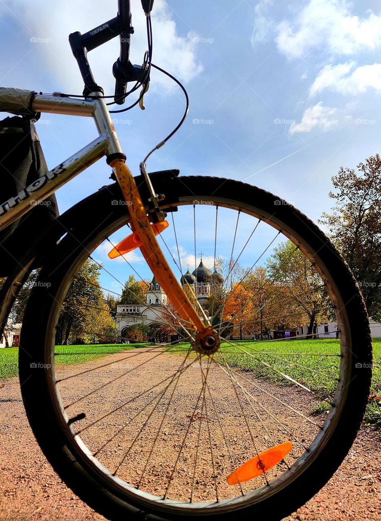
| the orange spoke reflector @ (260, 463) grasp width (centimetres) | 3.4 |
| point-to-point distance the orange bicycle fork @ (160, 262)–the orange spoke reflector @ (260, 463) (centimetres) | 42.8 |
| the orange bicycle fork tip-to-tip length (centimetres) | 43.5 |
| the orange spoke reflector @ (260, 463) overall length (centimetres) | 13.9 |
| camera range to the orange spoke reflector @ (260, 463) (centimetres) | 68.0 |
